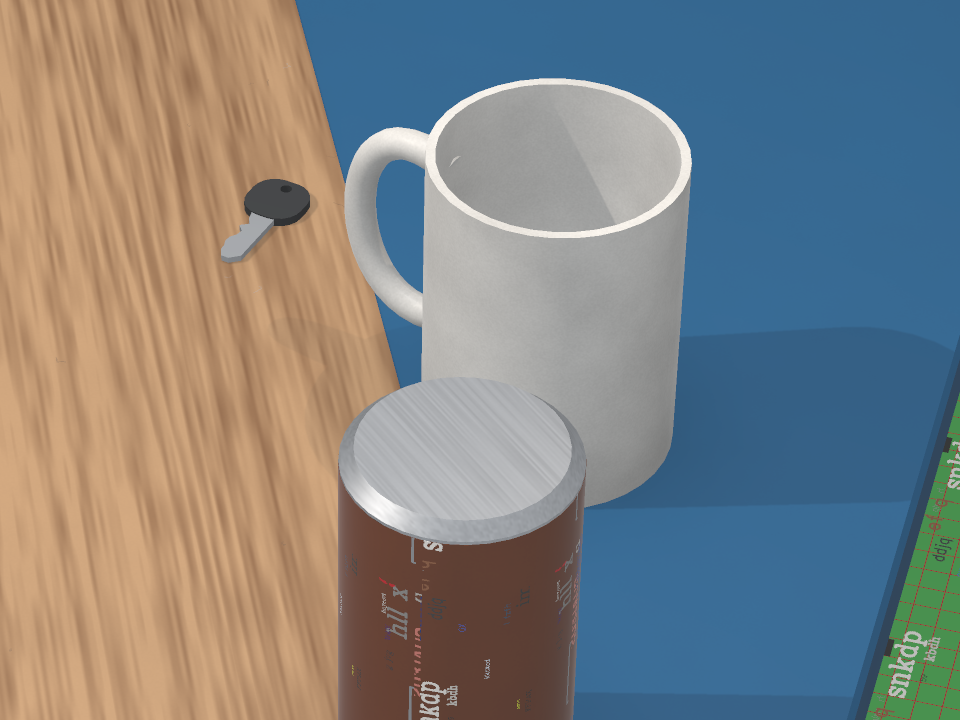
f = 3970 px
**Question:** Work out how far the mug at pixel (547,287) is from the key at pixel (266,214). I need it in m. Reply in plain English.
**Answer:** Best guess: 0.19 m.

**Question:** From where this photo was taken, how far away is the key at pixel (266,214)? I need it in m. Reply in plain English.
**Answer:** It's roughly 1.32 m from the lens.

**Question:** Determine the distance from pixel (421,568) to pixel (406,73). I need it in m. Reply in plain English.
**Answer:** Best guess: 0.39 m.

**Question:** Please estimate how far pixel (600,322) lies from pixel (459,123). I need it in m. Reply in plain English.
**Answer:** approx 0.08 m

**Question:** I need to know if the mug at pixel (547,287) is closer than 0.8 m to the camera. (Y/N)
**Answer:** N

